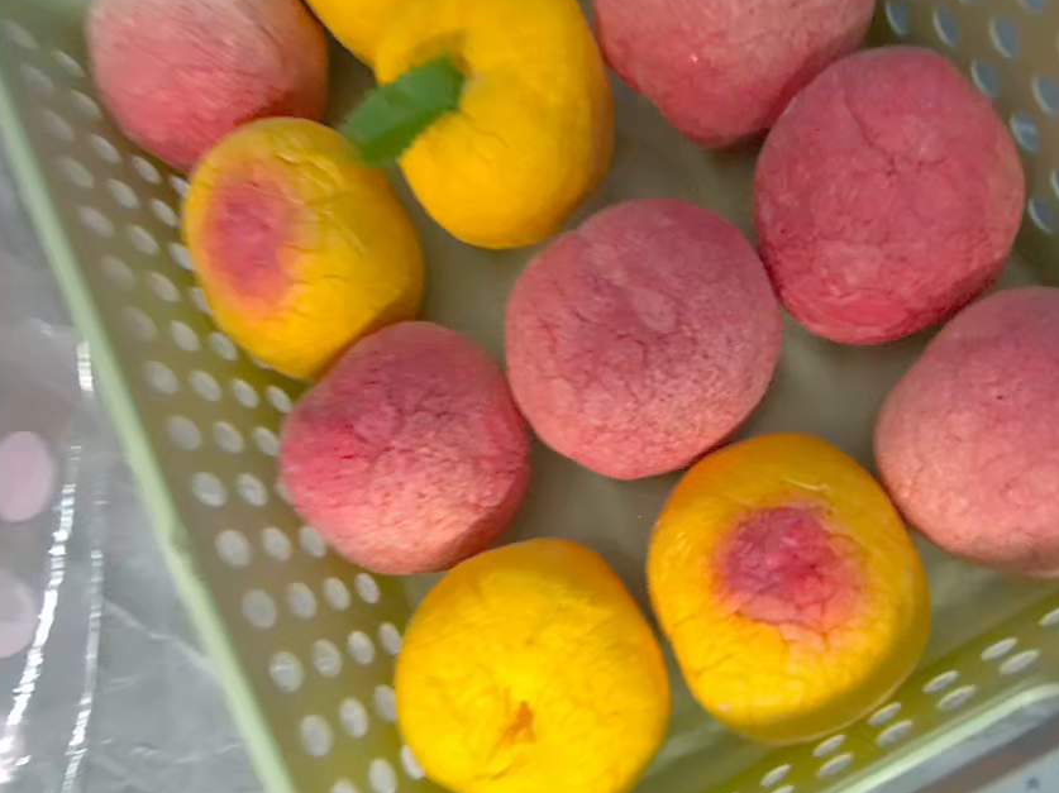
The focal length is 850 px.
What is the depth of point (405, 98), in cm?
19.5
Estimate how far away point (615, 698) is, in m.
0.187
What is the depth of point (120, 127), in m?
0.240
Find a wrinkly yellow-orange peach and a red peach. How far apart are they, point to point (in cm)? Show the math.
Wrinkly yellow-orange peach: pixel (783, 569), depth ≈ 17.7 cm
Red peach: pixel (893, 168), depth ≈ 17.9 cm
Offset in the image plane ≈ 8.2 cm
Depth offset = 17.9 − 17.7 = 0.2 cm
Straight-line distance = √(offset in the image plane² + depth offset²) = √(8.2² + 0.2²) = 8.2 cm
